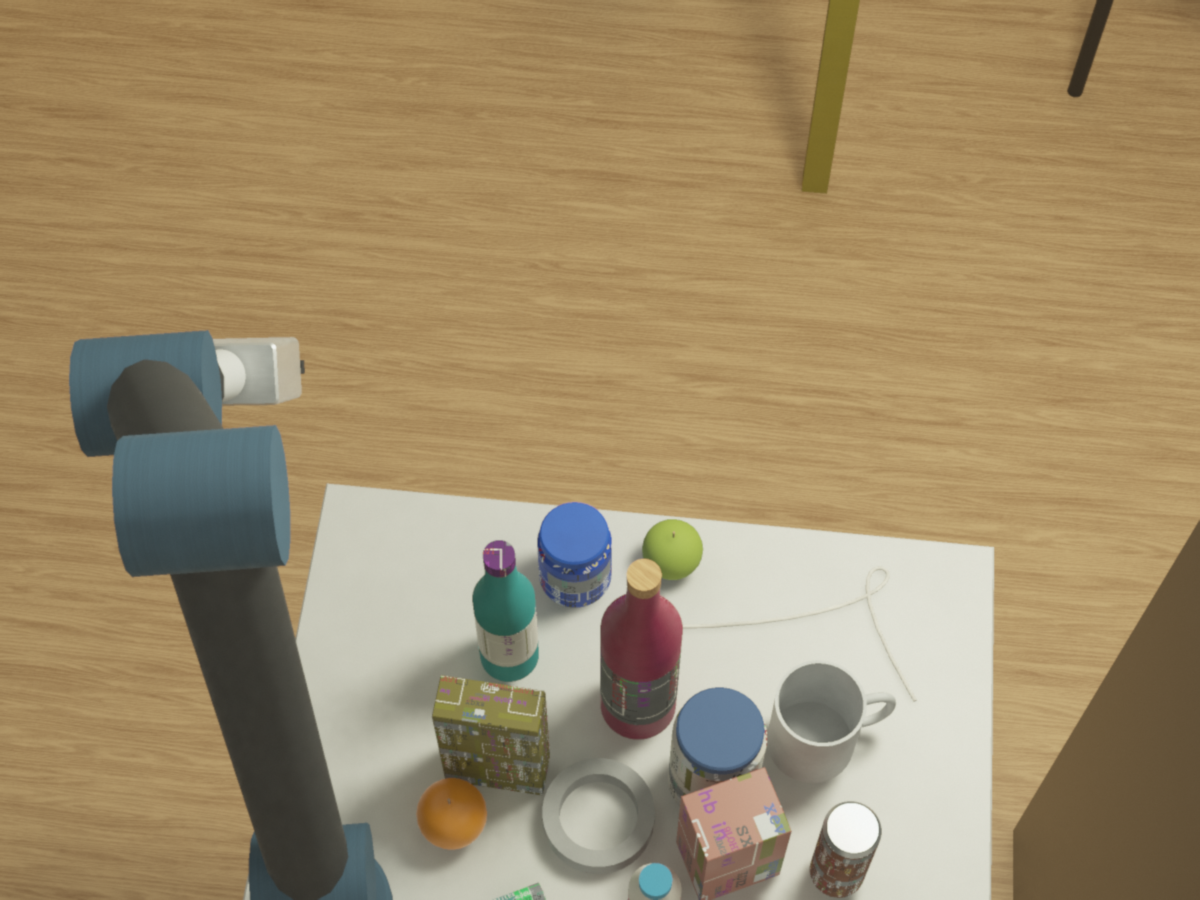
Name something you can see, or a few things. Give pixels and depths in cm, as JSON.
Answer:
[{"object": "jar", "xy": [715, 740], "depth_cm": 174.6}]

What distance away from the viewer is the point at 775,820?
1.72m

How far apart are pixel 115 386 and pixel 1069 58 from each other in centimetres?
246.2

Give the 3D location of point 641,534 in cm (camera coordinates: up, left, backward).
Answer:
(-8.8, -4.3, -200.9)

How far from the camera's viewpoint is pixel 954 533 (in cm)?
303.3

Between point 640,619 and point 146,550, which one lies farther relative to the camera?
point 640,619

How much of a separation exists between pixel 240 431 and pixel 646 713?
2.250 feet

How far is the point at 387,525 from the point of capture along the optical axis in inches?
79.30

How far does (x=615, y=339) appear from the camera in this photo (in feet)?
10.53

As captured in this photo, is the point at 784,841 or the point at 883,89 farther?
the point at 883,89

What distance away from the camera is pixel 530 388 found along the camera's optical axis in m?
3.16

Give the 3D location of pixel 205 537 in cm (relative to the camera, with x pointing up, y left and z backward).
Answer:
(-5.7, 25.6, -124.6)

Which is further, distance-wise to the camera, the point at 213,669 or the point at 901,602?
the point at 901,602

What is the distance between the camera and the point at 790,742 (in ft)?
5.93

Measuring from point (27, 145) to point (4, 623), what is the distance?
3.051 ft

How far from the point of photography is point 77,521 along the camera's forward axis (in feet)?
9.99

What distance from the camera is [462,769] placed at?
6.038 ft

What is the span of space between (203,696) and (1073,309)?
5.125 feet
